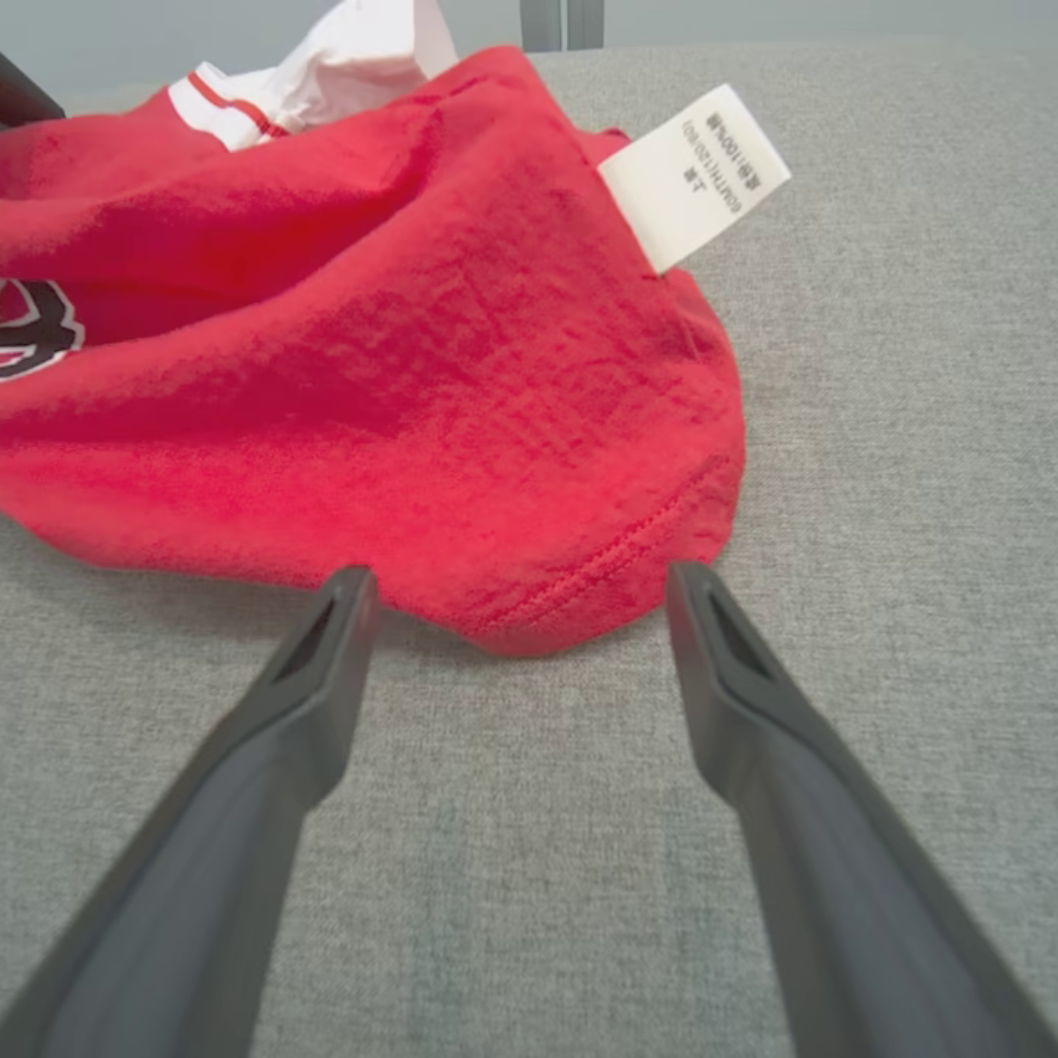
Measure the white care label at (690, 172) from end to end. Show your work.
True size ~ 2.5 cm
Edge pixels: (660, 127), (727, 227)
Apparent size = sqrt((727 - 660)**2 + (227 - 127)**2) = 120 px
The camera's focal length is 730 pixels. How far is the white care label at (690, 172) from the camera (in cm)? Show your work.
Distance from the camera = focal length * true size / apparent size = 730 * 2.5 / 120 = 15.2 cm
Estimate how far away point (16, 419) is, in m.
0.162
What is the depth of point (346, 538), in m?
0.161
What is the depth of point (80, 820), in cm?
16.0
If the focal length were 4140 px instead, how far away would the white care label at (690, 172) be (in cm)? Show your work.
Distance from the camera = focal length * true size / apparent size = 4140 * 2.5 / 120 = 86.2 cm
